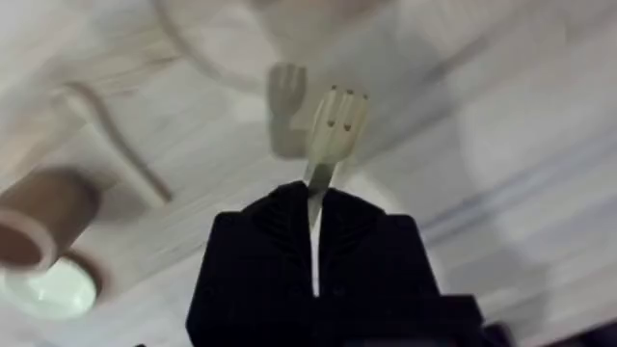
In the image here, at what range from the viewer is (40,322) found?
352 mm

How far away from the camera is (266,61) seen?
0.237 meters

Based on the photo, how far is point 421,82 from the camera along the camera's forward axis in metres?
0.250

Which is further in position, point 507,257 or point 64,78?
point 507,257

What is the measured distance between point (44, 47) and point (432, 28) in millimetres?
252

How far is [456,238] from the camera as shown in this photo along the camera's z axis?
1.057 ft

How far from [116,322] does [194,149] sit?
221 mm

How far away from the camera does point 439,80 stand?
250 mm

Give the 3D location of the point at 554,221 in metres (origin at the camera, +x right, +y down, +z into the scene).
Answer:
(0.219, 0.048, 0.318)

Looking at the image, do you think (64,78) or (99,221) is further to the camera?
(99,221)

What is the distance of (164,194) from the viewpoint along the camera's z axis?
11.23 inches

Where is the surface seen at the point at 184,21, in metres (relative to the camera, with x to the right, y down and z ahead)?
(-0.081, -0.093, 0.223)

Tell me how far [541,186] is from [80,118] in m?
0.366

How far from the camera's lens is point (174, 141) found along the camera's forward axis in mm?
264

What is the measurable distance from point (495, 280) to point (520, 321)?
3.00 inches

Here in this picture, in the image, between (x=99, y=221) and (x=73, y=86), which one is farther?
(x=99, y=221)

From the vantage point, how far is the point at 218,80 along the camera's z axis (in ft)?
0.796

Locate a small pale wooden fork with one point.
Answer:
[331,130]
